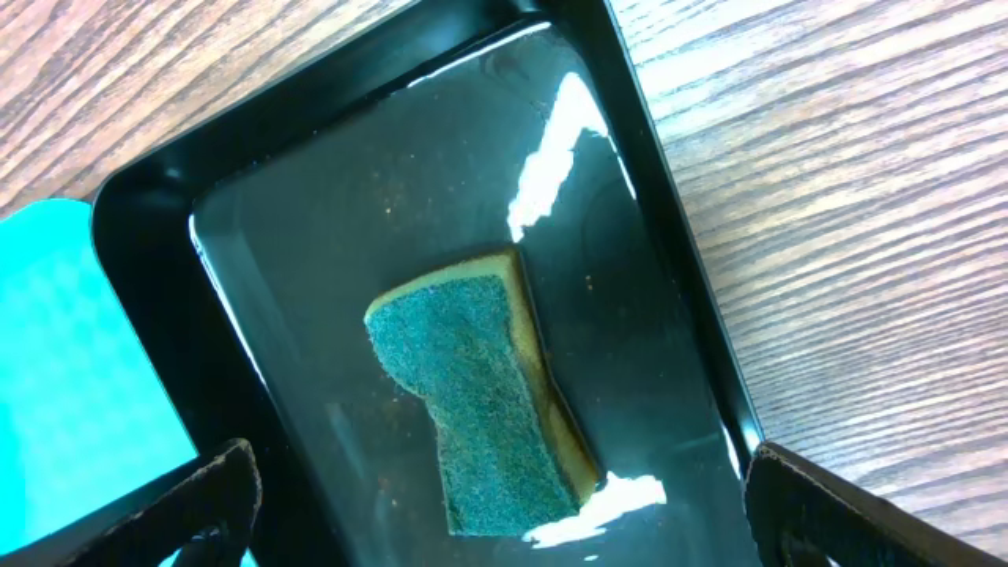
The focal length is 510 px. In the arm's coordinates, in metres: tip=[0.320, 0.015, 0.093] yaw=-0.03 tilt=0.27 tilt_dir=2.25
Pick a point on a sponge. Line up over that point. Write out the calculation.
Sponge: pixel (449, 325)
Spot straight below the gripper: (548, 319)
Offset right in the image ≈ -0.029 m
Offset up in the image ≈ 0.004 m
Image right, in the arm's axes = (cos(yaw), sin(yaw)) = (cos(-0.03), sin(-0.03)) = (1.000, -0.030)
Image up, in the arm's axes = (-sin(yaw), cos(yaw)) = (0.030, 1.000)
Move = offset right * image right + offset up * image up = -0.029 * (1.000, -0.030) + 0.004 * (0.030, 1.000) = (-0.029, 0.005) m
Goal = tip + move = (0.320, 0.015) + (-0.029, 0.005) = (0.291, 0.020) m
Length of the move = sqrt((-0.029)^2 + 0.005^2) = 0.029 m
Lined up already (within 0.02 m)? 0.029 >= 0.02, so no
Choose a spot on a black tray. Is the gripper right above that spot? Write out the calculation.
Black tray: pixel (432, 150)
Spot straight below the gripper: (548, 319)
Offset right in the image ≈ -0.043 m
Offset up in the image ≈ 0.061 m
Image right, in the arm's axes = (cos(yaw), sin(yaw)) = (cos(-0.03), sin(-0.03)) = (1.000, -0.030)
Image up, in the arm's axes = (-sin(yaw), cos(yaw)) = (0.030, 1.000)
Move = offset right * image right + offset up * image up = -0.043 * (1.000, -0.030) + 0.061 * (0.030, 1.000) = (-0.041, 0.062) m
Goal = tip + move = (0.320, 0.015) + (-0.041, 0.062) = (0.279, 0.077) m
Length of the move = sqrt((-0.041)^2 + 0.062^2) = 0.074 m
Lined up (within 0.02 m)? 0.074 >= 0.02, so no
